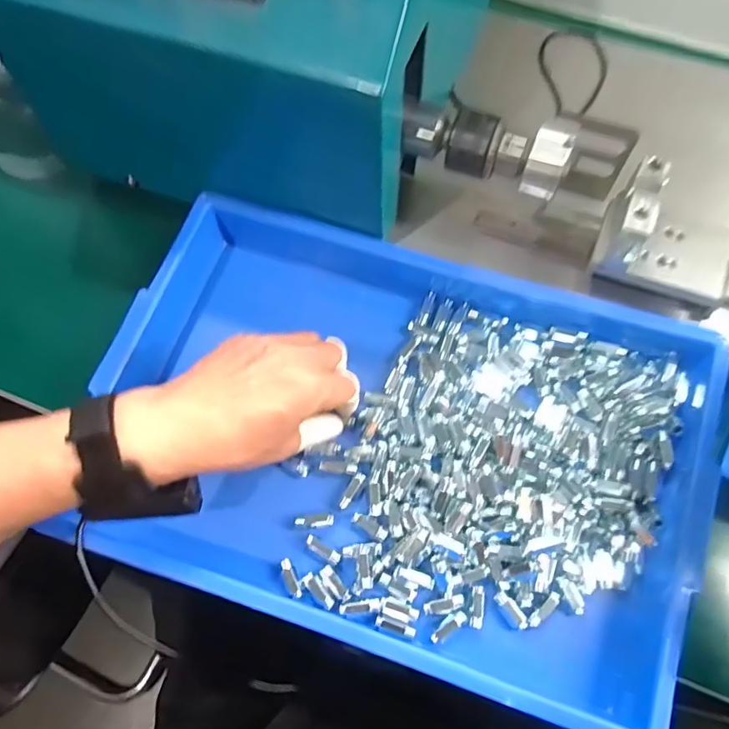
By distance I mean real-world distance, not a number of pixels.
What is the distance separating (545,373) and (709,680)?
10.27 inches

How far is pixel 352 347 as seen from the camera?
0.45 meters

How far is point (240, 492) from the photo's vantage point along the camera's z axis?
1.274 feet

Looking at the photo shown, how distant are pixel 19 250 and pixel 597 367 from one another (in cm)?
80.7

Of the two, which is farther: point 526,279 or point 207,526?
point 526,279

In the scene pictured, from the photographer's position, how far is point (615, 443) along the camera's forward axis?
38.4cm

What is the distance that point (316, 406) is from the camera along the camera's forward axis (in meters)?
0.33

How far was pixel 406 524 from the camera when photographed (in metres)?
0.37

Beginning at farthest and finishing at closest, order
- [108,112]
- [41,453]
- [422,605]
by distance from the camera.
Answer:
[108,112]
[422,605]
[41,453]

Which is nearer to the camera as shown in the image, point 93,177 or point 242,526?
point 242,526

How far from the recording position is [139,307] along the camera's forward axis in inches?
16.34

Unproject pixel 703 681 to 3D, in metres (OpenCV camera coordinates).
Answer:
(0.257, 0.241, 0.366)

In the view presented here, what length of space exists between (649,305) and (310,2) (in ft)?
1.03

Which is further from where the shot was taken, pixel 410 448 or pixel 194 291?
pixel 194 291

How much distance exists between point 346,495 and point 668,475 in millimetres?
233

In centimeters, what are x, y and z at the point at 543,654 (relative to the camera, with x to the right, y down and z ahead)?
(12.3, 20.1, 33.6)

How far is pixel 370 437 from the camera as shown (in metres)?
0.40

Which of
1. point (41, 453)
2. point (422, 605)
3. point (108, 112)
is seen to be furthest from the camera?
point (108, 112)

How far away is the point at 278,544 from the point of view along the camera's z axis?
37.1cm

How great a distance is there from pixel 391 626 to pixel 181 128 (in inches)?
17.45

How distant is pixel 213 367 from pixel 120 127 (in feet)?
0.93

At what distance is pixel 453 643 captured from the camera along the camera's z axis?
0.34 metres

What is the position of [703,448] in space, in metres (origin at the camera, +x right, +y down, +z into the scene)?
(0.231, 0.061, 0.357)
